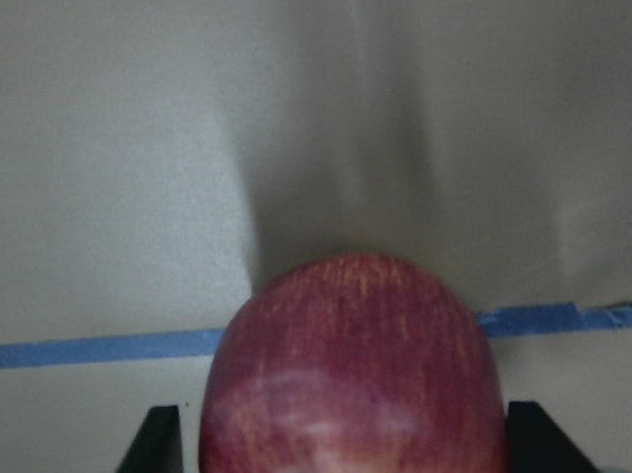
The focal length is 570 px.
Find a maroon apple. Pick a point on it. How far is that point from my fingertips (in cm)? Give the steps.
Where the fingertips would meet: at (339, 419), depth ≈ 16.0 cm
Maroon apple: at (353, 391), depth ≈ 11.9 cm
Ahead = object depth - fingertip depth = 11.9 - 16.0 = -4.1 cm
Right of the fingertips ≈ 0.0 cm
Down from the fingertips ≈ -2.1 cm
Straight-line distance = sqrt(ahead^2 + right^2 + down^2) = sqrt((-4.1)^2 + 0.0^2 + (-2.1)^2) = 4.6 cm
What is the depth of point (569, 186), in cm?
14.6
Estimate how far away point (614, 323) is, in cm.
15.8
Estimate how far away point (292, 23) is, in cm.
14.1
